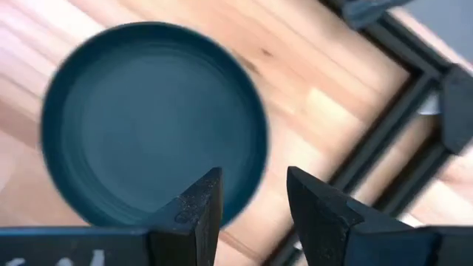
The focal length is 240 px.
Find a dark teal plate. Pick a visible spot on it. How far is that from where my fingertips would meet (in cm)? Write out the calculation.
Where the fingertips would meet: at (258, 175), depth ≈ 10.9 cm
Dark teal plate: at (153, 117), depth ≈ 23.3 cm
Forward = object depth - fingertip depth = 23.3 - 10.9 = 12.4 cm
Right of the fingertips ≈ -9.0 cm
Down from the fingertips ≈ -3.5 cm
Distance = √(forward² + right² + down²) = √(12.4² + (-9.0)² + (-3.5)²) = 15.7 cm
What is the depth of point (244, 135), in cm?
23.5
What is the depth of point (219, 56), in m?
0.211
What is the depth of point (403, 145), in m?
0.240
